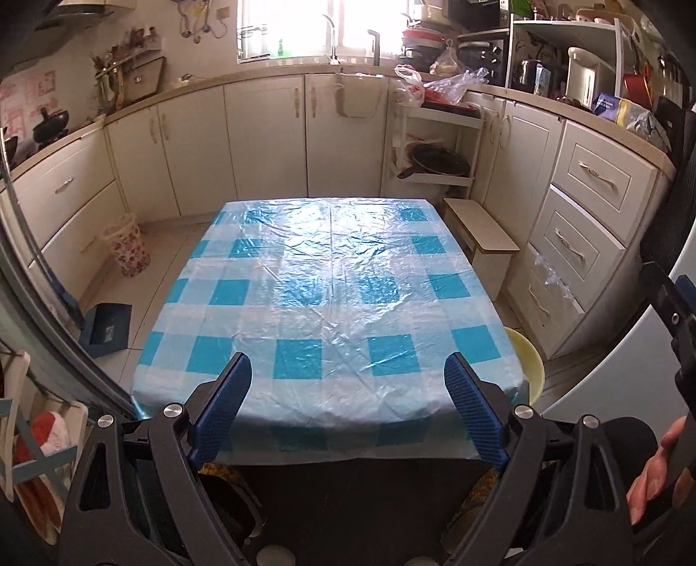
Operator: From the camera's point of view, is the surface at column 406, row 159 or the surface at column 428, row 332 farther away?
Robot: surface at column 406, row 159
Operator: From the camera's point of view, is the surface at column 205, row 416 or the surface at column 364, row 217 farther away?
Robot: surface at column 364, row 217
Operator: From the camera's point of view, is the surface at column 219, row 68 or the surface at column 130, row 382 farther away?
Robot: surface at column 219, row 68
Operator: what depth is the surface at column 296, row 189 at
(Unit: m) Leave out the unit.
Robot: 1.255
